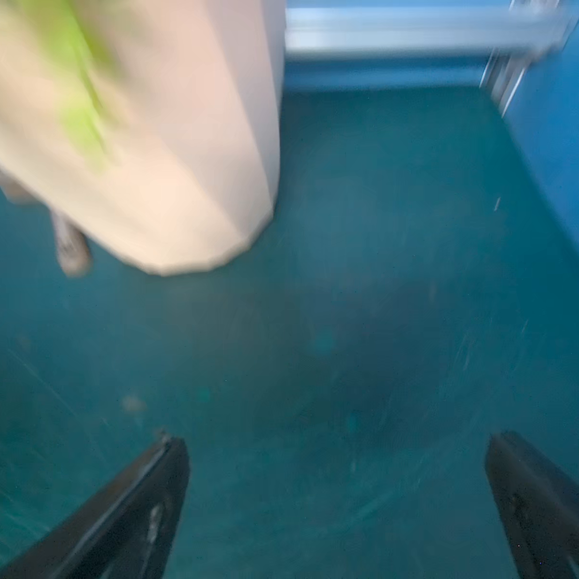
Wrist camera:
Query: Move the jaws to point at the ribbed flower pot at pixel (179,149): how far each way? Reply in plain English.
Result: I'd say 7.5 centimeters to the left and 7.1 centimeters up.
Query: What forward distance along the approach axis separates the fingertips from the ribbed flower pot at pixel (179,149)? Reply in plain English.
Result: Roughly 10.8 centimeters.
